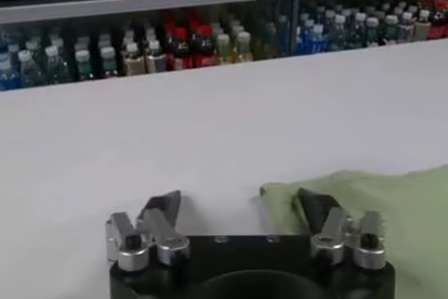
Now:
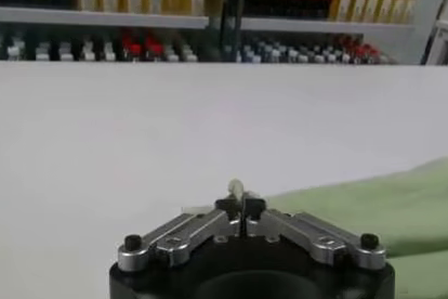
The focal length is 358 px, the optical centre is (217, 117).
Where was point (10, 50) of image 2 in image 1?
[48, 50]
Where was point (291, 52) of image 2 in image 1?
[358, 15]
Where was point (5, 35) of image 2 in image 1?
[43, 33]
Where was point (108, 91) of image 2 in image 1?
[161, 127]
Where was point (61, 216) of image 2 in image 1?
out of view
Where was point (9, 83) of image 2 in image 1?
[27, 130]
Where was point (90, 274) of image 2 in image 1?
out of view
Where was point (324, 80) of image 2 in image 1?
out of view
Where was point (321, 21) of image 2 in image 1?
out of view
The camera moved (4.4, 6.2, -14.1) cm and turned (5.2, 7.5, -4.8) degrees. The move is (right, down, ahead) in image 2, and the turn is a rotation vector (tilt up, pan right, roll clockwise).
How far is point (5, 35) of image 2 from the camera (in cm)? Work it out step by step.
Match in image 1: (43, 33)
Lens distortion: small
Corrected for the turn = (43, 33) rotated by (-5.2, -7.5, 4.8) degrees = (-8, 45)
Disparity in x = -8 - 5 = -13 px
Pixels from centre = -8 - 217 = -225 px
Depth = (focal length * move right - pixels from centre * move ahead) / disparity = (358 * 4.4 - (-225) * (-14.1)) / (-13) = (1575.2 - 3172.5) / (-13) = -1597.3 / (-13) = 122.9 cm
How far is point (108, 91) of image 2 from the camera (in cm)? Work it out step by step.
Match in image 1: (161, 127)
Lens distortion: small
Corrected for the turn = (161, 127) rotated by (-5.2, -7.5, 4.8) degrees = (109, 154)
Disparity in y = 154 - 91 = 63 px
Pixels from centre = 154 - 117 = 37 px
Depth = (focal length * move down - pixels from centre * move ahead) / disparity = (358 * 6.2 - 37 * (-14.1)) / 63 = (2219.6 - (-521.7)) / 63 = 2741.3 / 63 = 43.5 cm
